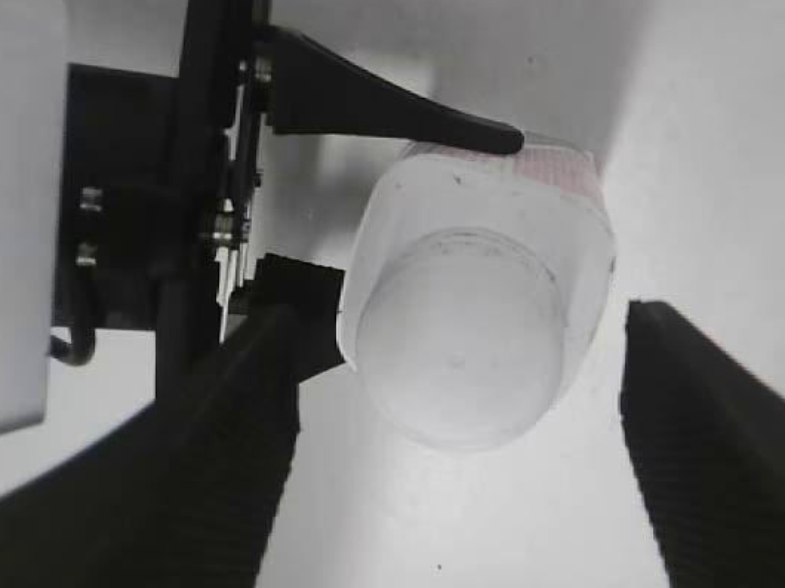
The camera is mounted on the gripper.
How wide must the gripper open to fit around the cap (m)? 0.038 m
